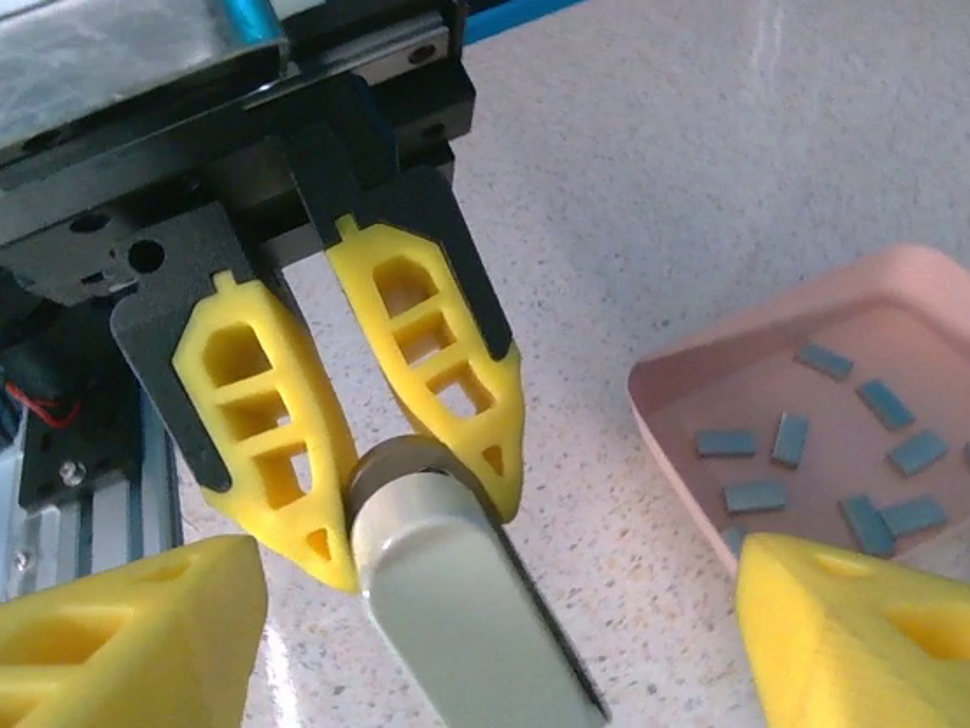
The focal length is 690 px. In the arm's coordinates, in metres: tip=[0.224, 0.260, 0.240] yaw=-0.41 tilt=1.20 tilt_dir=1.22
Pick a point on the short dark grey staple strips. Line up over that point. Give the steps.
Short dark grey staple strips: pixel (916, 452)
Going straight down, the gripper lands at: (534, 649)
Error right in the image ≈ 0.163 m
Error up in the image ≈ 0.129 m
Image right, in the arm's axes = (cos(yaw), sin(yaw)) = (cos(-0.41), sin(-0.41)) = (0.917, -0.399)
Image up, in the arm's axes = (-sin(yaw), cos(yaw)) = (0.399, 0.917)
Move = error right × image right + error up × image up = 0.163 × (0.917, -0.399) + 0.129 × (0.399, 0.917) = (0.201, 0.053) m
New position = tip + move = (0.224, 0.260) + (0.201, 0.053) = (0.425, 0.313) m
Length of the move = √(0.201² + 0.053²) = 0.208 m
Lined up before moving (within 0.02 m)? 0.208 ≥ 0.02, so no
